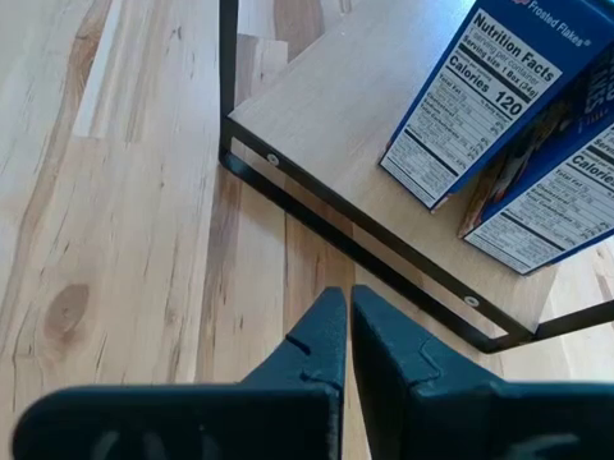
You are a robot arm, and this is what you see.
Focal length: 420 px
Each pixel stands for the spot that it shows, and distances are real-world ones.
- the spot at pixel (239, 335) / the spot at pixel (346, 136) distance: 0.125 m.
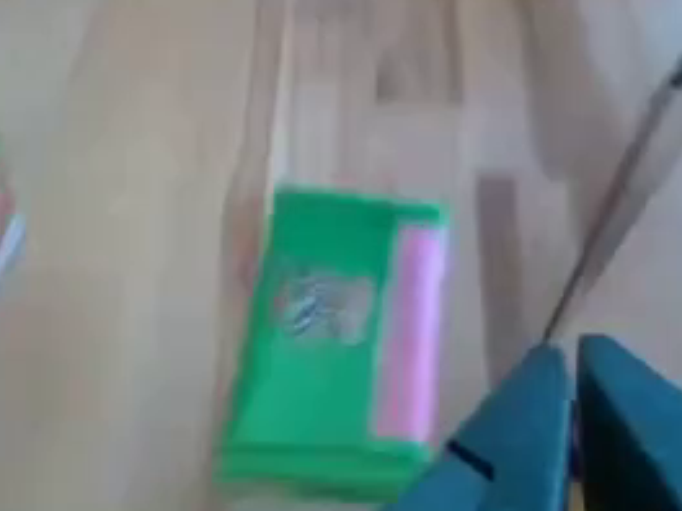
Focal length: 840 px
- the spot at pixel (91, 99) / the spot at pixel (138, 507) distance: 0.180 m.
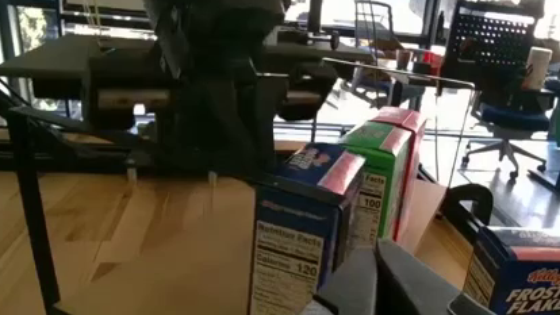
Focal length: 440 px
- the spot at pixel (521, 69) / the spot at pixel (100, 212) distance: 2.334 m.
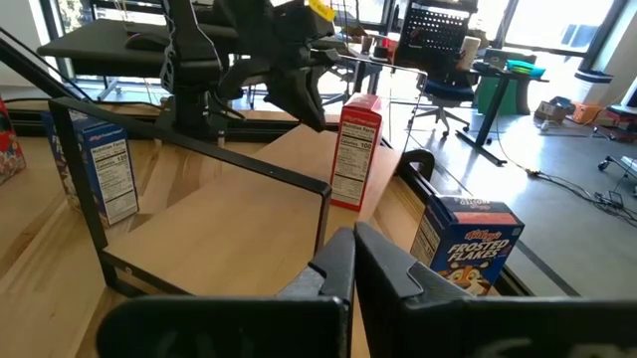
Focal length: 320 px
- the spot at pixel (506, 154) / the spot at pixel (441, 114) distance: 0.764 m.
